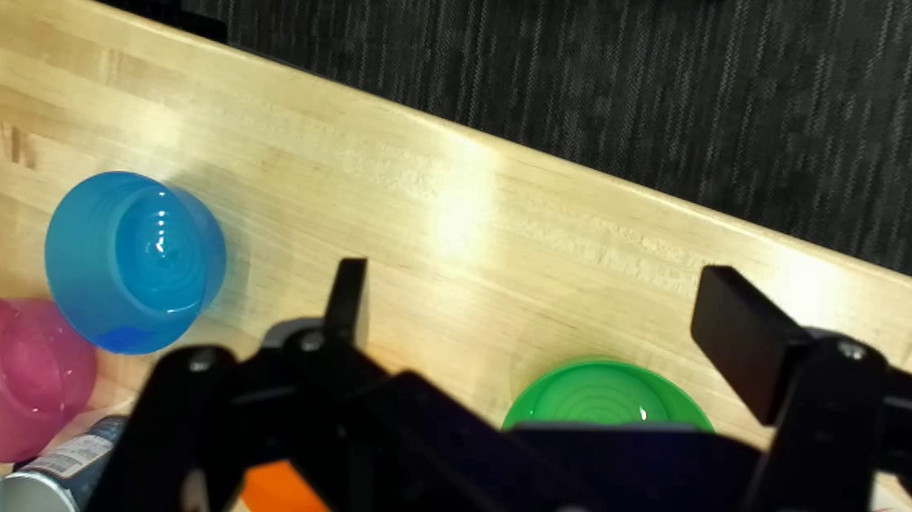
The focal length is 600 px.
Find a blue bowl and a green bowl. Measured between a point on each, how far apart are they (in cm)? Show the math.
Blue bowl: pixel (138, 250), depth ~ 43.5 cm
Green bowl: pixel (608, 397), depth ~ 37.3 cm
Offset across the image ~ 33.5 cm
Depth offset = 43.5 - 37.3 = 6.2 cm
Straight-line distance = sqrt(offset across the image**2 + depth offset**2) = sqrt(33.5**2 + 6.2**2) = 34.1 cm
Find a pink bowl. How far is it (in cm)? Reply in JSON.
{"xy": [9, 381], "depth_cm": 45.8}
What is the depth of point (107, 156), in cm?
43.2
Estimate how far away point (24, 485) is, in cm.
38.2
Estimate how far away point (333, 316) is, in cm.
12.4
